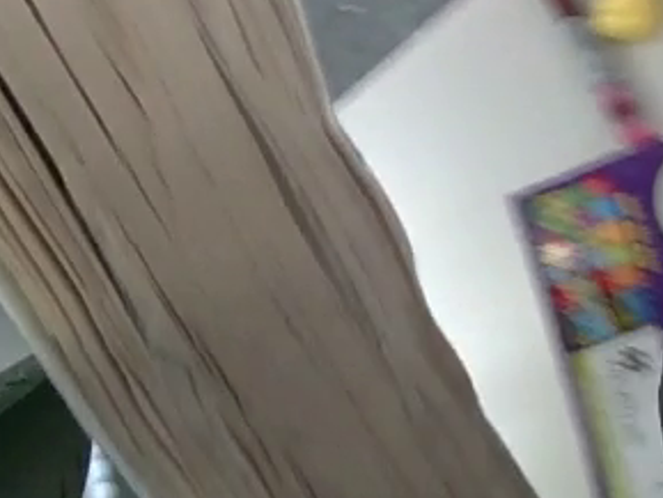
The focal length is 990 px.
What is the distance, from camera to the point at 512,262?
35.7 centimetres

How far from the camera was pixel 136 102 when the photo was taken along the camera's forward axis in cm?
9.3

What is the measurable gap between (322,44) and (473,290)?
151 millimetres

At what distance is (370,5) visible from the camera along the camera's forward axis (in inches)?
17.33

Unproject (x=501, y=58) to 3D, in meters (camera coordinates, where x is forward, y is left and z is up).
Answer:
(0.390, -0.068, 0.075)

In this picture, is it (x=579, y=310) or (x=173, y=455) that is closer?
(x=173, y=455)

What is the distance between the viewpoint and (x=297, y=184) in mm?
100

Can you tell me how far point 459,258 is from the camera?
1.218 ft

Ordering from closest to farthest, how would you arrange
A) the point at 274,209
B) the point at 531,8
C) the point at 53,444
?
the point at 274,209 < the point at 53,444 < the point at 531,8

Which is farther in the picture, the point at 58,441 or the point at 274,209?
the point at 58,441

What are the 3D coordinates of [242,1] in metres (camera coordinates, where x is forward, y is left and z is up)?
(0.097, 0.009, 0.024)

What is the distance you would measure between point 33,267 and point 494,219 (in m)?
0.290

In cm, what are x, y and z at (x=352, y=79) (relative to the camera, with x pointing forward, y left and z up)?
(43.7, -1.0, 7.5)

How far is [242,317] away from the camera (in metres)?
0.100

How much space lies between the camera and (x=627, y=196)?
0.308m

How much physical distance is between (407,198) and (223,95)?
0.302 metres

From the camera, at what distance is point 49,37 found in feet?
0.294

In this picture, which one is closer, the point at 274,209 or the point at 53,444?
the point at 274,209

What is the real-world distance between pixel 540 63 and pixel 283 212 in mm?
298

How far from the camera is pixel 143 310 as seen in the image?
0.313 ft

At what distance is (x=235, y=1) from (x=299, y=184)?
0.019m

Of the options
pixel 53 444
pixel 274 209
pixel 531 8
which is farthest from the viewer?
pixel 531 8

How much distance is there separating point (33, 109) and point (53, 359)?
0.077 ft
